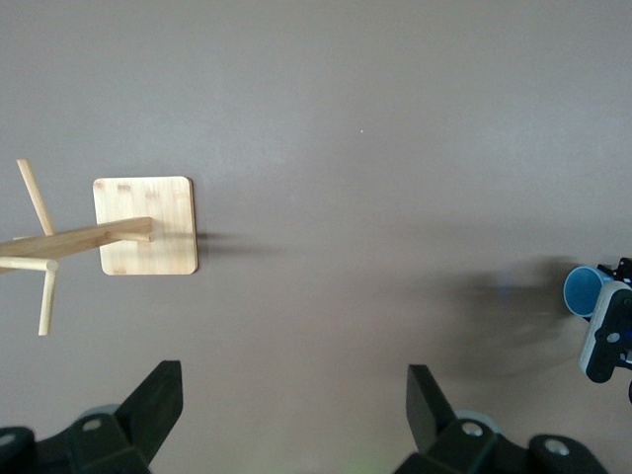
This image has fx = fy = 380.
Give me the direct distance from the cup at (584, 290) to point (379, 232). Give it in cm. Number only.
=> 32.5
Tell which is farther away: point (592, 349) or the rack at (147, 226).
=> rack at (147, 226)
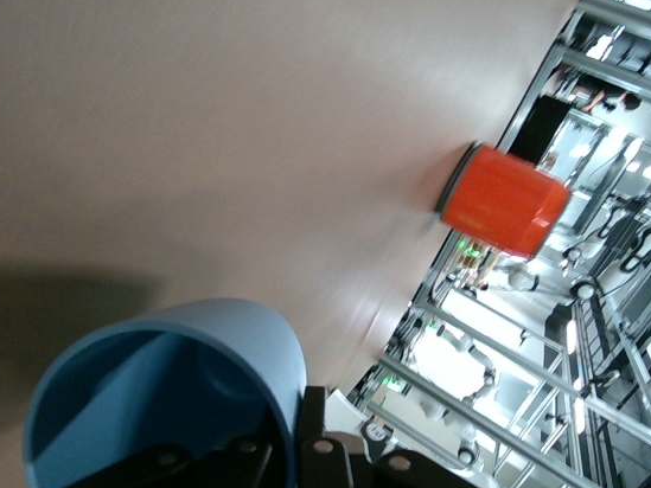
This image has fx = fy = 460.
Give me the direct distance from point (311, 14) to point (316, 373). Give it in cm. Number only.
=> 56.7
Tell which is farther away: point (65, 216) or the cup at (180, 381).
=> cup at (180, 381)
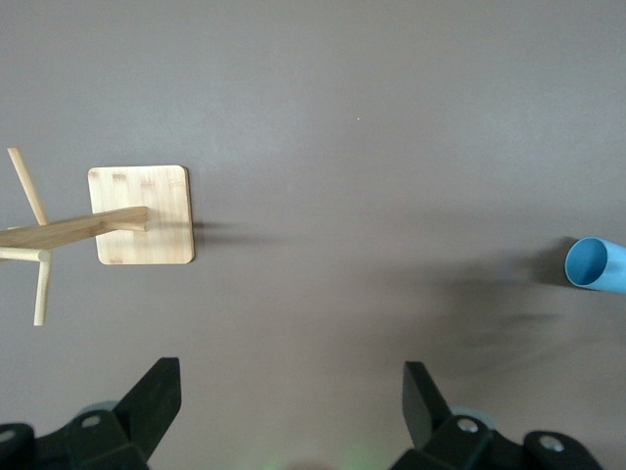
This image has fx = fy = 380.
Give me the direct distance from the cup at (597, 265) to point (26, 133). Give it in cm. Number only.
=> 92.5
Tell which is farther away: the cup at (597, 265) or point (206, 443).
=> point (206, 443)
